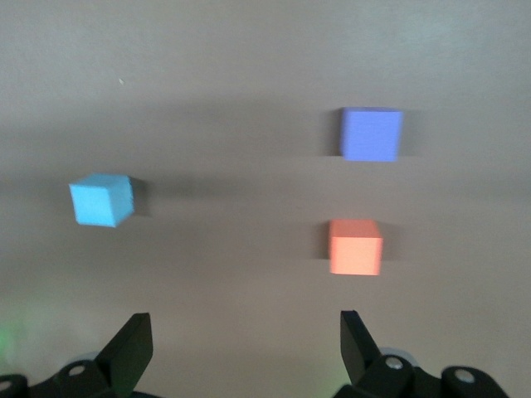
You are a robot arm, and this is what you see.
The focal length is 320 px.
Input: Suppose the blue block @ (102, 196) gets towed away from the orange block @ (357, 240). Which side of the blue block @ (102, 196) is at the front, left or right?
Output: left
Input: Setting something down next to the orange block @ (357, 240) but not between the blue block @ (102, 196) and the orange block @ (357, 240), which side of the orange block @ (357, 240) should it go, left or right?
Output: right
